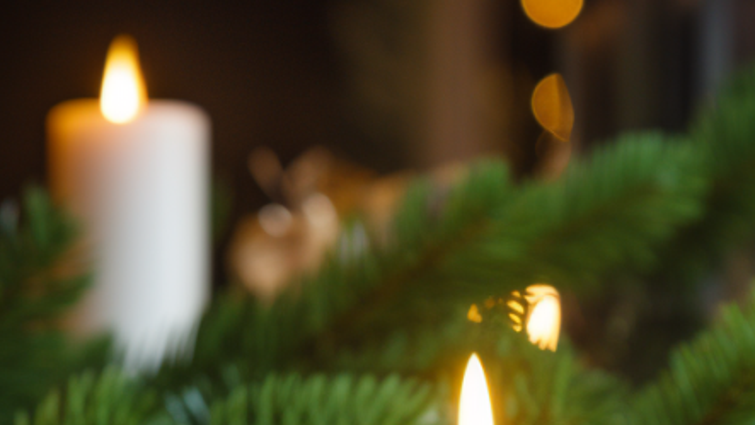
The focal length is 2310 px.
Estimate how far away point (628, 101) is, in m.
0.905
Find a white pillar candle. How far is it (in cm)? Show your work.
Position in the image: (135, 205)
Endpoints: (115, 41), (155, 359)
Size in the image = √((155 - 115)² + (359 - 41)²) = 321 px
Real size ≈ 9.9 cm
Distance = focal length · real size / size in the image = 2310 · 9.9 / 321 = 71.2 cm
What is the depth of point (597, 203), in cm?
65.7
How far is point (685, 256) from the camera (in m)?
0.736
